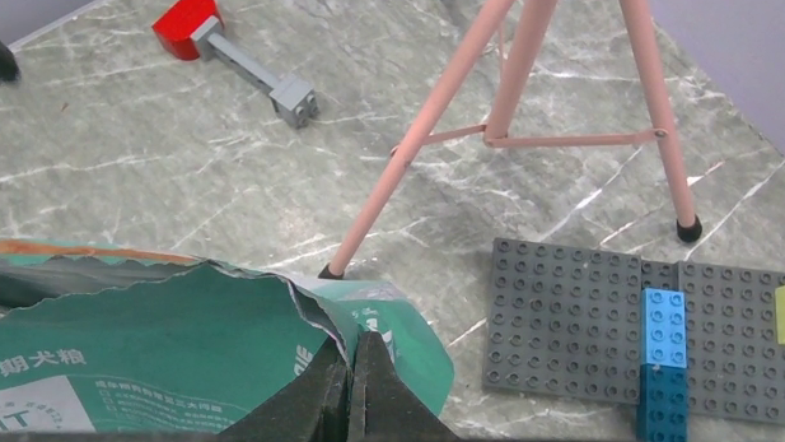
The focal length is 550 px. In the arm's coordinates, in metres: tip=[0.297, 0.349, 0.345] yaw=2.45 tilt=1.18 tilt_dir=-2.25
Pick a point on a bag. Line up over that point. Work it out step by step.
Bag: pixel (146, 353)
Where the gripper would land: (356, 343)
Error right in the picture ≈ -0.059 m
Error up in the picture ≈ -0.002 m
Picture right, in the arm's axes = (cos(yaw), sin(yaw)) = (cos(2.45), sin(2.45)) = (-0.770, 0.638)
Picture up, in the arm's axes = (-sin(yaw), cos(yaw)) = (-0.638, -0.770)
Move = error right × picture right + error up × picture up = -0.059 × (-0.770, 0.638) + (-0.002) × (-0.638, -0.770) = (0.047, -0.036) m
New position = tip + move = (0.297, 0.349) + (0.047, -0.036) = (0.344, 0.313) m
Length of the move = √(0.047² + (-0.036)²) = 0.059 m
Lined up to begin with (within 0.02 m)? 0.059 ≥ 0.02, so no
